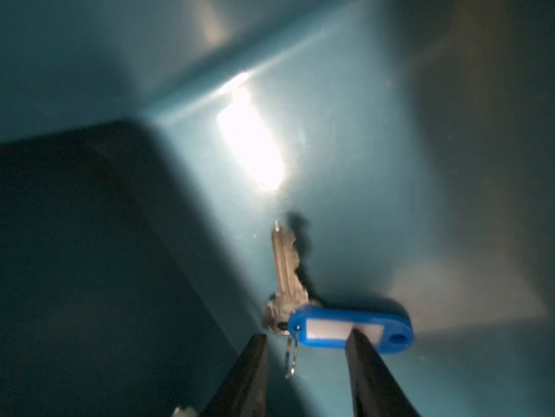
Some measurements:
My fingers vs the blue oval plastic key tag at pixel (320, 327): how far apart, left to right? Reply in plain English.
0.5 centimeters right, roughly.
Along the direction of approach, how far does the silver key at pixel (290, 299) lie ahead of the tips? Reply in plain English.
About 0.7 centimeters along the axis.
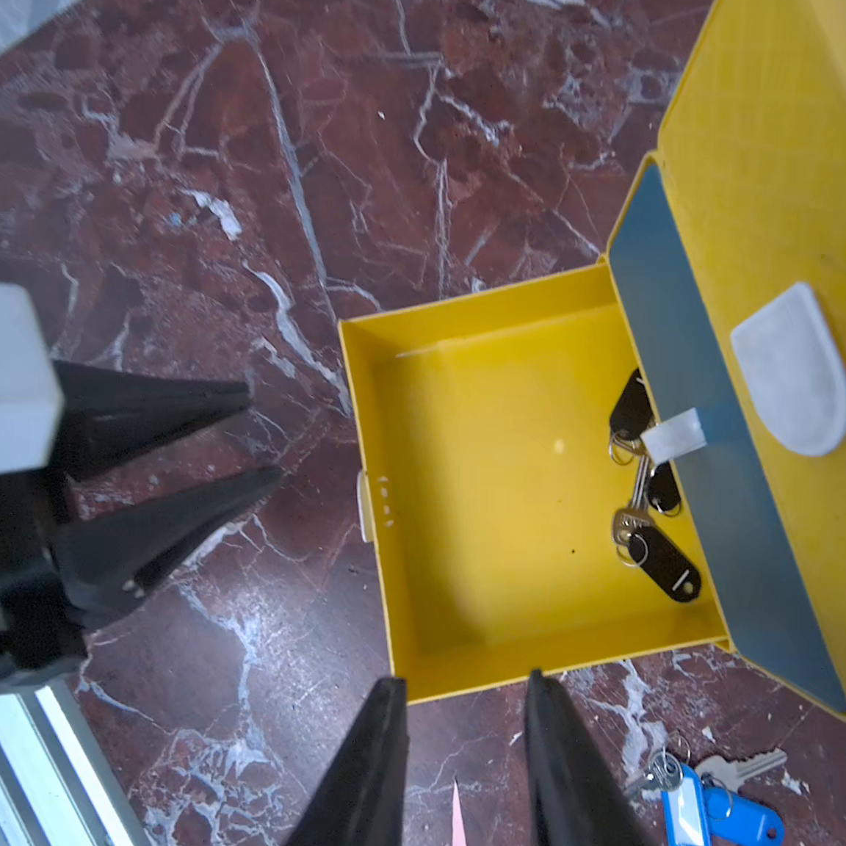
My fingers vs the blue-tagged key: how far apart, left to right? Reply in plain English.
13.3 centimeters right, roughly.
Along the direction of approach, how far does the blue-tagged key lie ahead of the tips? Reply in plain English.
About 9.2 centimeters along the axis.
